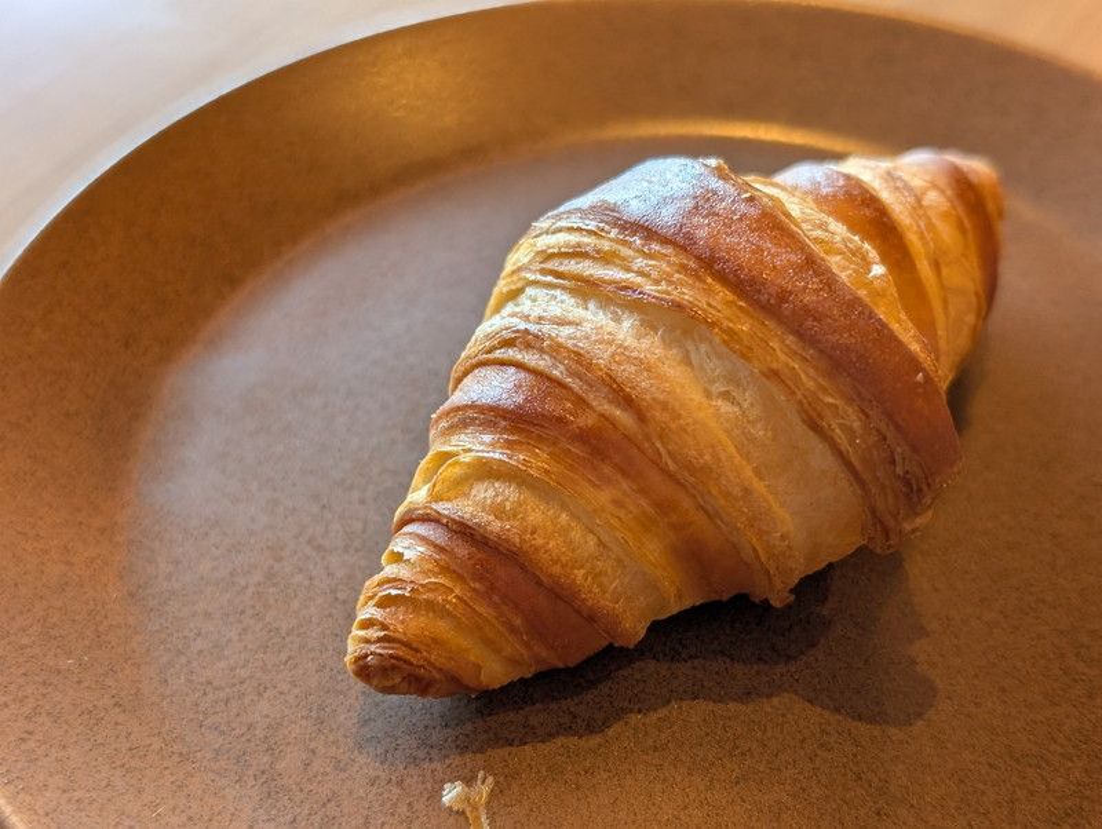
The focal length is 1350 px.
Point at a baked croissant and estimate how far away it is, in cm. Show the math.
Position in the image: (682, 409)
Endpoints: (351, 657), (996, 178)
Size in the image = √((996 − 351)² + (657 − 178)²) = 803 px
Physical size ≈ 12.5 cm
Depth = focal length × physical size / size in the image = 1350 × 12.5 / 803 = 21.0 cm
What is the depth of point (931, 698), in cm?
22.1
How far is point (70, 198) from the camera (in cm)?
27.9
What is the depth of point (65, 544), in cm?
23.7
